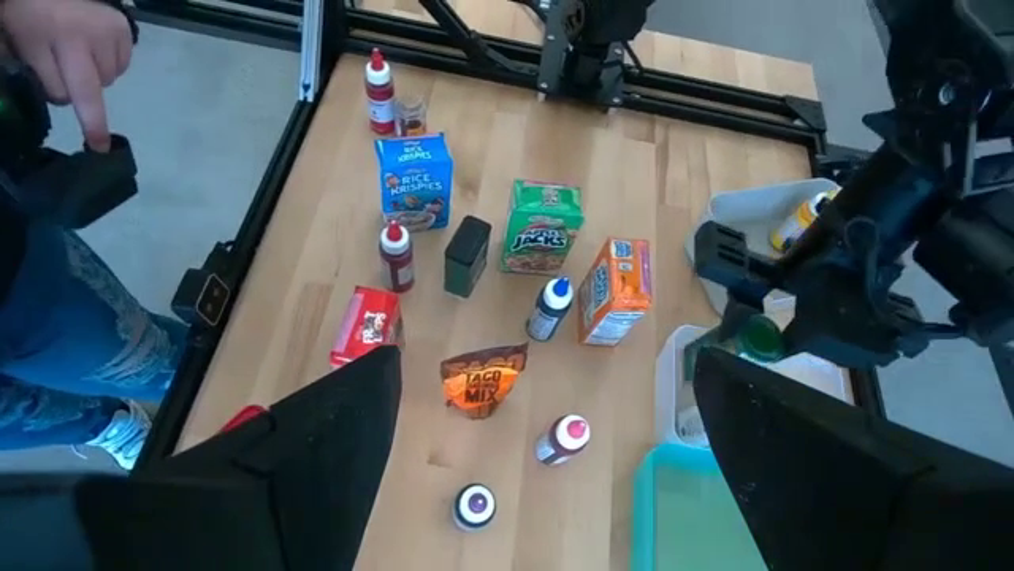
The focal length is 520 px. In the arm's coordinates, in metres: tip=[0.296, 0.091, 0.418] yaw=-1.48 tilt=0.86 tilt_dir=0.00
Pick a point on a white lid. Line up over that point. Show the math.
White lid: pixel (477, 502)
Where the gripper would land: (472, 509)
Gap right in the picture ≈ 0.004 m
Gap up in the picture ≈ 0.006 m
Picture right, in the arm's axes = (cos(yaw), sin(yaw)) = (cos(-1.48), sin(-1.48)) = (0.091, -0.996)
Picture up, in the arm's axes = (-sin(yaw), cos(yaw)) = (0.996, 0.091)
Move = gap right * picture right + gap up * picture up = 0.004 * (0.091, -0.996) + 0.006 * (0.996, 0.091) = (0.006, -0.003) m
New position = tip + move = (0.296, 0.091) + (0.006, -0.003) = (0.302, 0.088) m
Distance to move = sqrt(0.006^2 + (-0.003)^2) = 0.007 m
Lined up to begin with (within 0.02 m)? 0.007 < 0.02, so yes
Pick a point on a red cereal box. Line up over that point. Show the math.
Red cereal box: pixel (371, 324)
Where the gripper would land: (472, 509)
Gap right in the picture ≈ -0.092 m
Gap up in the picture ≈ 0.140 m
Picture right, in the arm's axes = (cos(yaw), sin(yaw)) = (cos(-1.48), sin(-1.48)) = (0.091, -0.996)
Picture up, in the arm's axes = (-sin(yaw), cos(yaw)) = (0.996, 0.091)
Move = gap right * picture right + gap up * picture up = -0.092 * (0.091, -0.996) + 0.140 * (0.996, 0.091) = (0.131, 0.104) m
New position = tip + move = (0.296, 0.091) + (0.131, 0.104) = (0.427, 0.195) m
Distance to move = sqrt(0.131^2 + 0.104^2) = 0.167 m
Lined up to begin with (within 0.02 m)? 0.167 >= 0.02, so no
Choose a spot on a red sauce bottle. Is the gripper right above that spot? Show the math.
Red sauce bottle: pixel (396, 240)
Where the gripper would land: (472, 509)
Gap right in the picture ≈ -0.083 m
Gap up in the picture ≈ 0.242 m
Picture right, in the arm's axes = (cos(yaw), sin(yaw)) = (cos(-1.48), sin(-1.48)) = (0.091, -0.996)
Picture up, in the arm's axes = (-sin(yaw), cos(yaw)) = (0.996, 0.091)
Move = gap right * picture right + gap up * picture up = -0.083 * (0.091, -0.996) + 0.242 * (0.996, 0.091) = (0.233, 0.105) m
New position = tip + move = (0.296, 0.091) + (0.233, 0.105) = (0.529, 0.196) m
Distance to move = sqrt(0.233^2 + 0.105^2) = 0.256 m
Lined up (within 0.02 m)? 0.256 >= 0.02, so no
